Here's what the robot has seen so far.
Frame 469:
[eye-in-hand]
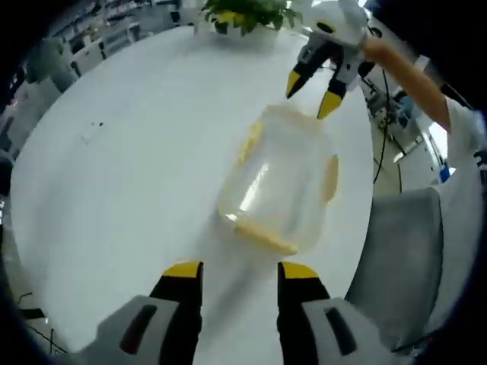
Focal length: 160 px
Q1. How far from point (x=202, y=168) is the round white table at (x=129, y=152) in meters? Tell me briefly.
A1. 0.135 metres

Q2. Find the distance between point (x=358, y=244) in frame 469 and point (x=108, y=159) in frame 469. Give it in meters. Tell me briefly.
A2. 0.472 metres or so.

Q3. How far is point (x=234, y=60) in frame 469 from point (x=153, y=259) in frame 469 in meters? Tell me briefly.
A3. approx 0.539 metres

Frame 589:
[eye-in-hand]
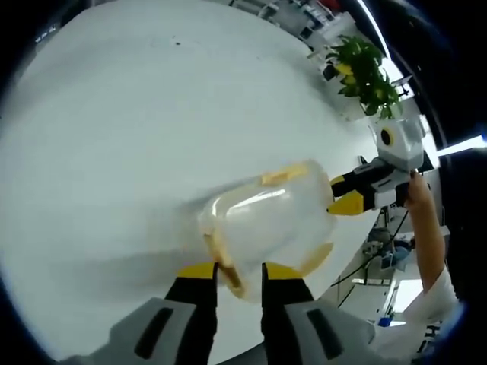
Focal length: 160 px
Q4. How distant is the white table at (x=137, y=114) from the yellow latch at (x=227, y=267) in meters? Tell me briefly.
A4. roughly 0.207 metres

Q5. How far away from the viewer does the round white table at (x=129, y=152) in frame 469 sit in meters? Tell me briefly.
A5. Looks like 0.219 metres.

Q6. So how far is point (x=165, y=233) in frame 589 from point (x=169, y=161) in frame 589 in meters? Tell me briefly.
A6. 0.083 metres or so.

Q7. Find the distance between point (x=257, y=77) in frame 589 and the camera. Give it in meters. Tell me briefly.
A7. About 0.293 metres from the camera.

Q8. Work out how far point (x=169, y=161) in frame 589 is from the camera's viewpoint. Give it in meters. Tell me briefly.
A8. Around 0.176 metres.

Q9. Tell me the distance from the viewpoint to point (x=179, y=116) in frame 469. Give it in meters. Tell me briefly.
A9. 0.260 metres from the camera.

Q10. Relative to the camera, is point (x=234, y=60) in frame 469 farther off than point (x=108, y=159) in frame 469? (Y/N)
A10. Y

